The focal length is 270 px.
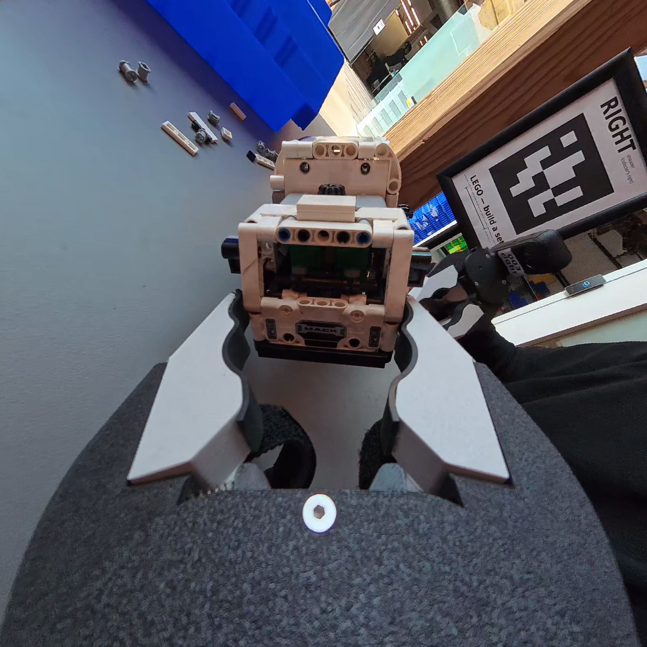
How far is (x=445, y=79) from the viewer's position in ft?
2.255

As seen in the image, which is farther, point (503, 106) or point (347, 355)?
point (503, 106)

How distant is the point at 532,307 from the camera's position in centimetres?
171.3

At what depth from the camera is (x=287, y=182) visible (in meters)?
0.150

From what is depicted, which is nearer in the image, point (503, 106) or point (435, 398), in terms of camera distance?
point (435, 398)

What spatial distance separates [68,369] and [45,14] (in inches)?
8.33

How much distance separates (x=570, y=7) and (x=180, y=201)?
0.807 m

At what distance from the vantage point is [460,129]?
0.646 meters

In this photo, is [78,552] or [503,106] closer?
[78,552]

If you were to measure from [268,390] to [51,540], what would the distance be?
11.6cm

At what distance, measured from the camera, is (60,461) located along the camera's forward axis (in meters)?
0.090

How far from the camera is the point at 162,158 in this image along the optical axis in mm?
177

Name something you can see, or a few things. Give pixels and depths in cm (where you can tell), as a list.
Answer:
- white lego truck (325, 245)
- blue bin (245, 44): 25.6 cm
- black-framed sign (561, 167): 51.3 cm
- grey table (87, 245): 12.3 cm

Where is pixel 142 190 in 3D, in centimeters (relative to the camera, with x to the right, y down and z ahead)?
(-10.4, -7.6, 15.6)

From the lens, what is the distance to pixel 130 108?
0.174 m

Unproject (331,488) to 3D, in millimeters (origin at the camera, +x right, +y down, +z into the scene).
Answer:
(5, 102, 169)

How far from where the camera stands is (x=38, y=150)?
124 mm

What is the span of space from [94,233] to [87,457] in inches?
4.37
